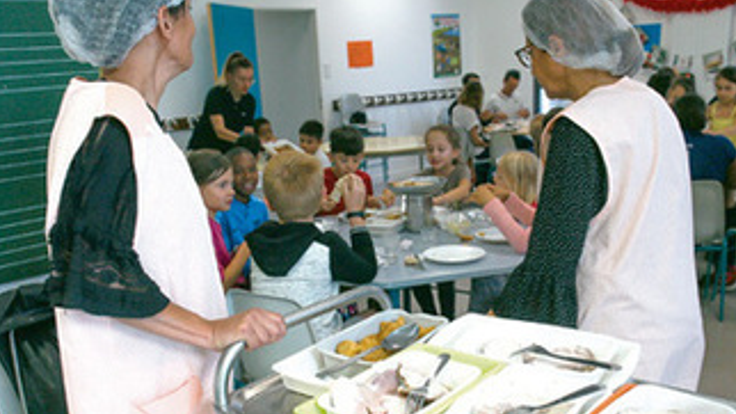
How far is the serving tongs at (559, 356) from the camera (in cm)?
113.7
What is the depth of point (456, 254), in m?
2.826
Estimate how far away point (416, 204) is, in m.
3.372
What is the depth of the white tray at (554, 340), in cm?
124.1
